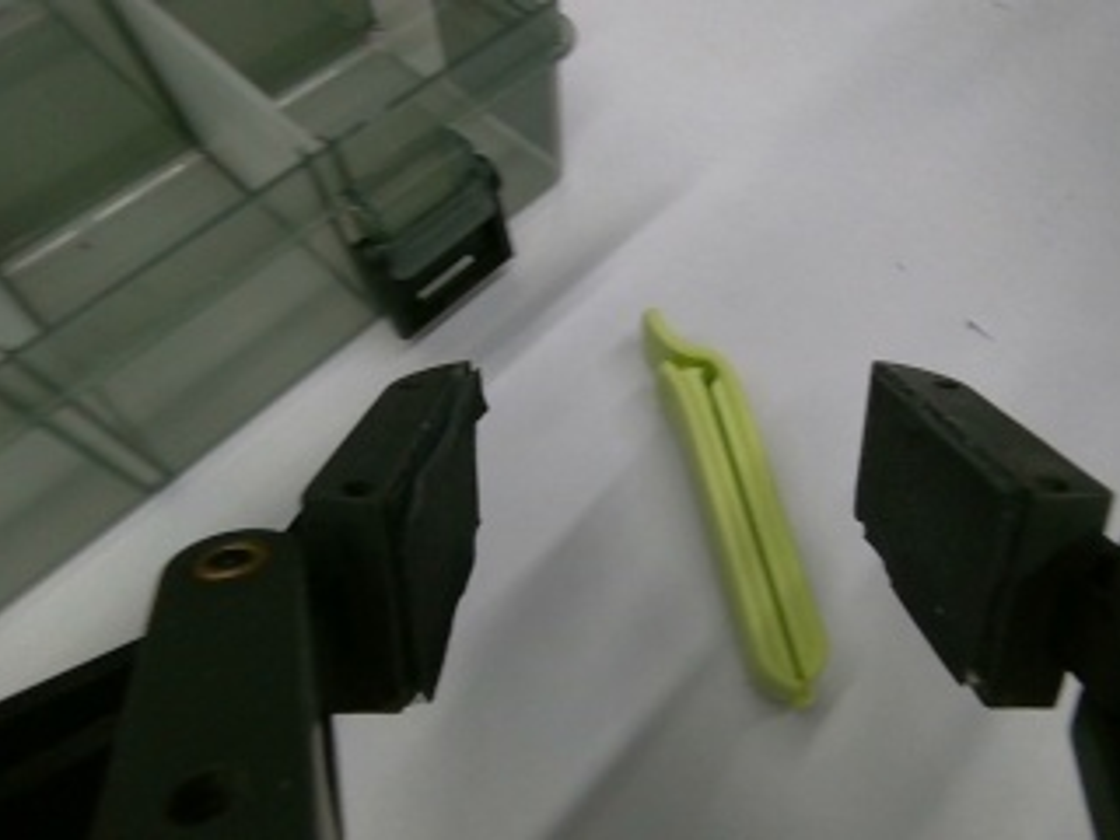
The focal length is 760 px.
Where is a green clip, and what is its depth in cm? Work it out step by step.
Position in the image: (740, 516)
Edge pixels: (689, 344), (805, 704)
Apparent span = √((805 - 689)² + (704 - 344)²) = 378 px
Actual span ≈ 5.8 cm
Depth = focal length × actual span / apparent span = 760 × 5.8 / 378 = 11.7 cm
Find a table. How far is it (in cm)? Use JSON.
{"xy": [1111, 194], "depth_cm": 16.0}
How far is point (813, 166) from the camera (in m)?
0.162
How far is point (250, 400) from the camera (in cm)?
13.0
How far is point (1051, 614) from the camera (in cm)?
7.2
